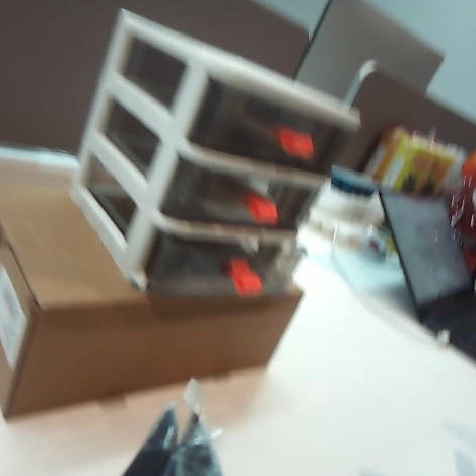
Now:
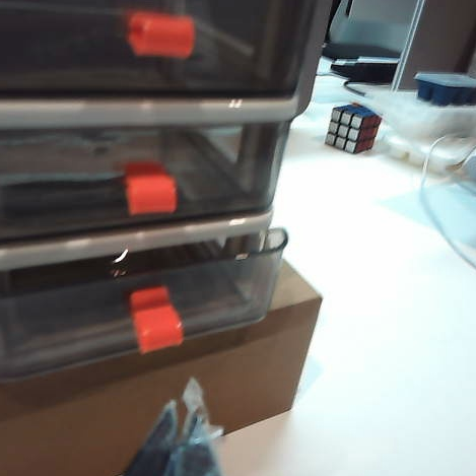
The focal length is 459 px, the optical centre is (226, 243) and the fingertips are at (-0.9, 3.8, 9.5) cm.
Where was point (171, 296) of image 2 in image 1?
[249, 269]
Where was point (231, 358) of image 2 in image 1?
[254, 321]
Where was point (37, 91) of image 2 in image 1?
[235, 152]
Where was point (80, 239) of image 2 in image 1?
[219, 228]
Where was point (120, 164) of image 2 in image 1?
[247, 193]
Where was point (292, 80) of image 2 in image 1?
[325, 168]
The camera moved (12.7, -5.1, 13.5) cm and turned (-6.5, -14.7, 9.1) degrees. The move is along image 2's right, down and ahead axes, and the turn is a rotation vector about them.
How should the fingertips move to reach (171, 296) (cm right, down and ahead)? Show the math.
Same point in image 1: (249, 269)
Lens distortion: small
With the camera's turn undone = (249, 269) rotated by (6.5, 14.7, -9.1) degrees = (371, 203)
Shift in x = 371 − 171 = 200 px
Pixels from centre = 371 − 226 = 145 px
Depth = (focal length × move right − pixels from centre × move ahead) / shift = (459 × 12.7 − 145 × 13.5) / 200 = (5829.3 − 1957.5) / 200 = 3871.8 / 200 = 19.4 cm
Right of the camera = (x − centre x) × depth / focal length = (171 − 226) × 19.4 / 459 = -2.3 cm
Down from the camera = (y − centre y) × depth / focal length = (296 − 243) × 19.4 / 459 = 2.2 cm
From the fingertips = (right, down, depth) − fingertips = (-2.3, 2.2, 19.4) − (-0.9, 3.8, 9.5) = (-1.4, -1.6, 9.9) cm
Would closing now pinch that exact spot? no
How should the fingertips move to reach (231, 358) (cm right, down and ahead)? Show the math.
Same point in image 1: (254, 321)
Lens distortion: small
With the camera's turn undone = (254, 321) rotated by (6.5, 14.7, -9.1) degrees = (384, 256)
Shift in x = 384 − 231 = 153 px
Pixels from centre = 384 − 226 = 158 px
Depth = (focal length × move right − pixels from centre × move ahead) / shift = (459 × 12.7 − 158 × 13.5) / 153 = (5829.3 − 2133) / 153 = 3696.3 / 153 = 24.2 cm
Right of the camera = (x − centre x) × depth / focal length = (231 − 226) × 24.2 / 459 = 0.3 cm
Down from the camera = (y − centre y) × depth / focal length = (358 − 243) × 24.2 / 459 = 6.1 cm
From the fingertips = (right, down, depth) − fingertips = (0.3, 6.1, 24.2) − (-0.9, 3.8, 9.5) = (1.2, 2.3, 14.7) cm
Would closing now pinch that exact spot? no
